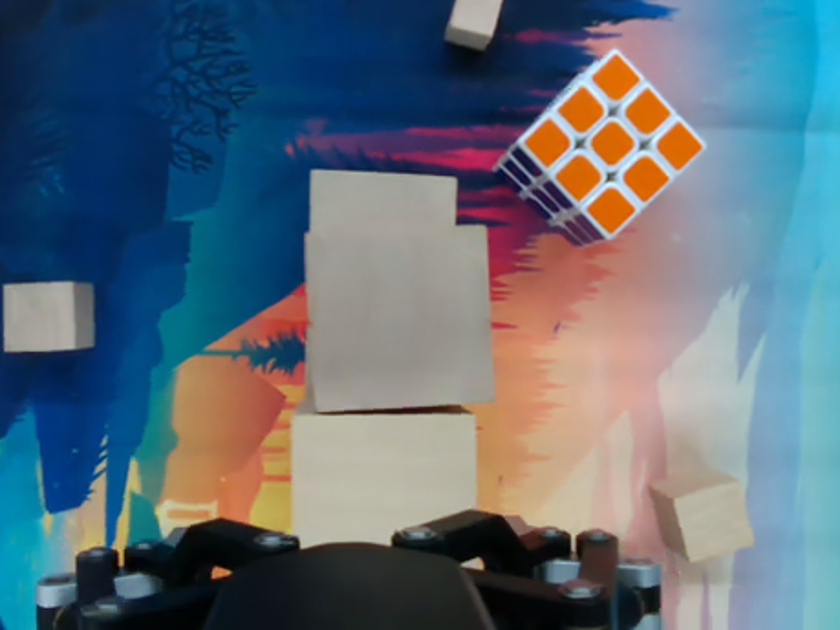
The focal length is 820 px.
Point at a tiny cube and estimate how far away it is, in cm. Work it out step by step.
Pixel: (700, 500)
Endpoints: (659, 524), (743, 504)
Size in pixels = √((743 - 659)² + (524 - 504)²) = 86 px
Real size ≈ 3.7 cm
Depth = focal length · real size / size in pixels = 820 · 3.7 / 86 = 35.3 cm
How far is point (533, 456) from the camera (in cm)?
39.0
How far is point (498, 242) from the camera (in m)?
0.39
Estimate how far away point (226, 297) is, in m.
0.39
